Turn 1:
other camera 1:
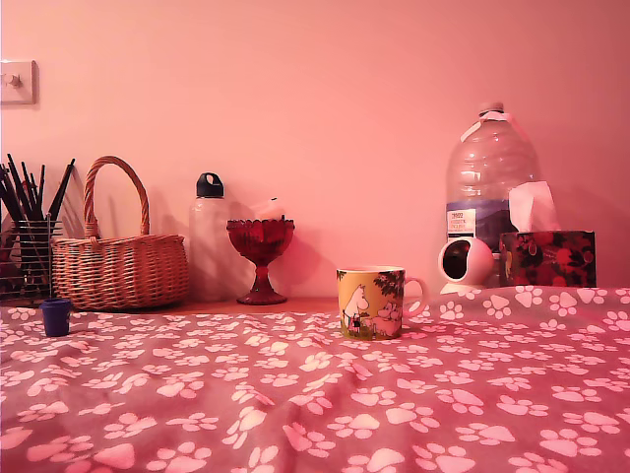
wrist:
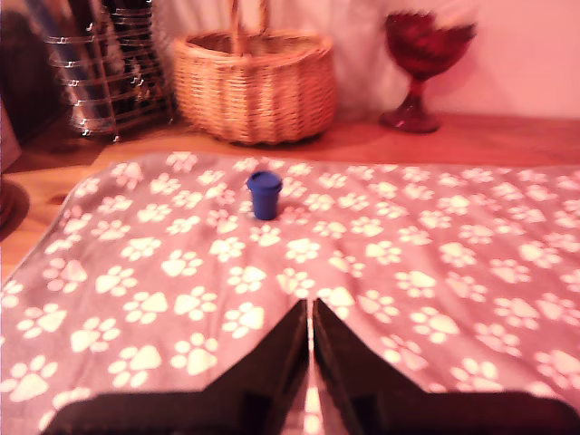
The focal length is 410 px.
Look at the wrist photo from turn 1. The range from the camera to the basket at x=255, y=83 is forty-nine centimetres.
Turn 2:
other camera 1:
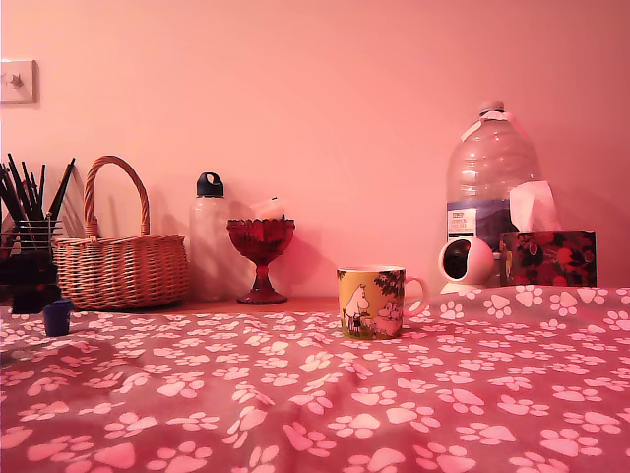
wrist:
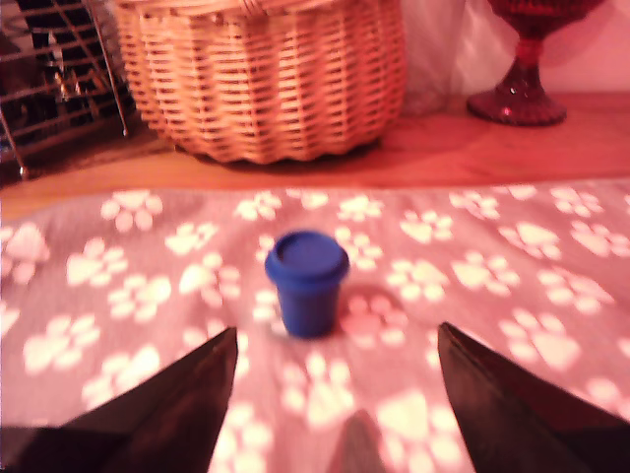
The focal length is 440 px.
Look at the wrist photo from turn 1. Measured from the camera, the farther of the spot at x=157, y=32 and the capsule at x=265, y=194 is the spot at x=157, y=32.
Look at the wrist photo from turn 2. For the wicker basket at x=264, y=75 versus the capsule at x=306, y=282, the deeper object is the wicker basket.
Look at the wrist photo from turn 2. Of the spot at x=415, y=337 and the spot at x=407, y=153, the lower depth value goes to the spot at x=415, y=337.
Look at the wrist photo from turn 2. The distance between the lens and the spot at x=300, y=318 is nineteen centimetres.
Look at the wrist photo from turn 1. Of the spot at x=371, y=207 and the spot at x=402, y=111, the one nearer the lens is the spot at x=371, y=207.
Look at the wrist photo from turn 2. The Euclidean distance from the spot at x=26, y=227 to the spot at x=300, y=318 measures seventeen centimetres.
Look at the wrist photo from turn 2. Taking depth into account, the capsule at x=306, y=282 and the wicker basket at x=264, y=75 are seventeen centimetres apart.
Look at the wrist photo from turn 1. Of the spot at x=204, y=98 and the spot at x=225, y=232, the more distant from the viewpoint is the spot at x=204, y=98.
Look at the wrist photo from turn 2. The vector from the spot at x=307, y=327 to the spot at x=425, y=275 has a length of eight centimetres.
